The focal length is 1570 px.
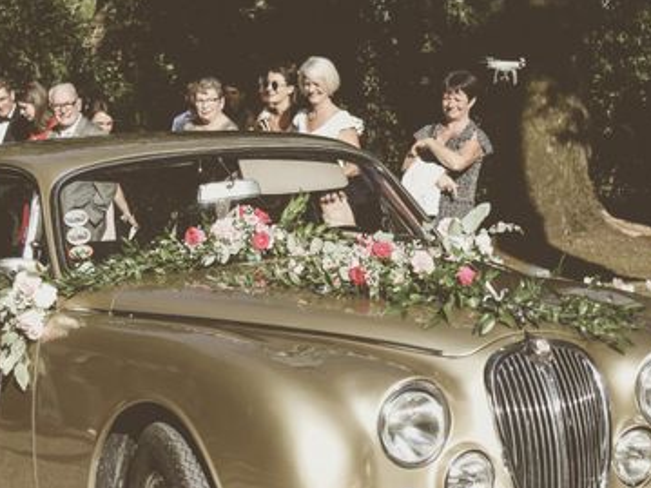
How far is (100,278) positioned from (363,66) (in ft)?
62.3

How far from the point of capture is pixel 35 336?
5.48m

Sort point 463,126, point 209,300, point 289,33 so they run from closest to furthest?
point 209,300 → point 463,126 → point 289,33

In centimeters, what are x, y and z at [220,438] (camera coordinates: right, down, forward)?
(-31, 57, 460)

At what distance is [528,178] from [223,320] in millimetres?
12544

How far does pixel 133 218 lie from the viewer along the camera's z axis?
6.02 metres

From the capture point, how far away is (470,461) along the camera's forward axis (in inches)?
181

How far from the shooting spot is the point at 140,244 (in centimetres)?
590

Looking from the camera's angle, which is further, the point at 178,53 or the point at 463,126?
the point at 178,53

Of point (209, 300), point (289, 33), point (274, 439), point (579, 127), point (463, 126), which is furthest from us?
point (289, 33)

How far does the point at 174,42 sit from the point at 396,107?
3706 millimetres

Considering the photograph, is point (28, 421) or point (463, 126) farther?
point (463, 126)

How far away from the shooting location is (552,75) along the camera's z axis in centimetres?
1748

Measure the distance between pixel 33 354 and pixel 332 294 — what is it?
1096mm

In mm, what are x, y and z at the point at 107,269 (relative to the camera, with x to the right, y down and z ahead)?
(-787, 92, 5666)

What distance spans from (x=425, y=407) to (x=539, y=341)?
459mm

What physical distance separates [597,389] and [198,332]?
1.26 meters

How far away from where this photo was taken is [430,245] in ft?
20.1

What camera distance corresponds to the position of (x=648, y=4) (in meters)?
23.9

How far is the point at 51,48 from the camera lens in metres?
29.6

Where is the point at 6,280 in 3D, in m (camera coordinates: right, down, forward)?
(-1.19, 0.14, 5.83)

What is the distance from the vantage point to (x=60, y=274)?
569 cm
